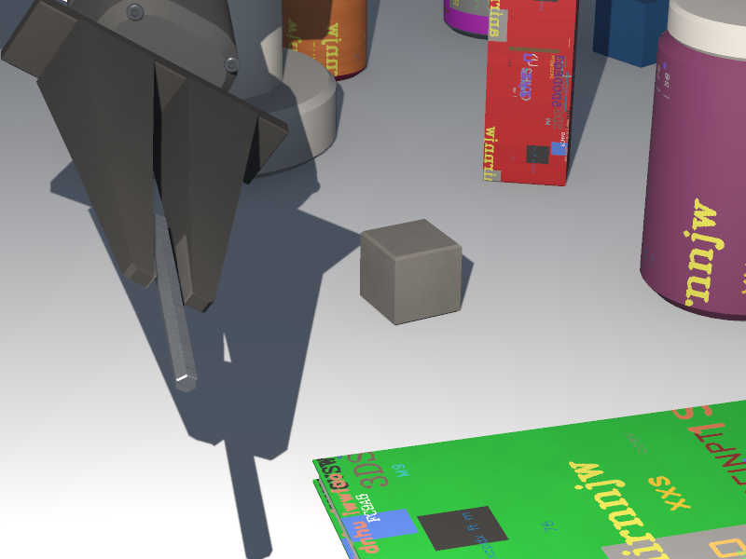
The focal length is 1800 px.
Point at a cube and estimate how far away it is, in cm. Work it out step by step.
Position in the image: (410, 271)
Endpoints: (360, 272), (461, 272)
Size in pixels = 461 - 360 = 101 px
Physical size ≈ 4.6 cm
Distance from the camera = focal length × physical size / size in pixels = 1800 × 4.6 / 101 = 82.0 cm
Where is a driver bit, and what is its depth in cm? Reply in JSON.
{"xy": [172, 309], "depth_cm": 45.1}
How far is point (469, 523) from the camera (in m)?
0.63
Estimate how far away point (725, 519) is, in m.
0.63
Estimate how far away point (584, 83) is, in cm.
108.2
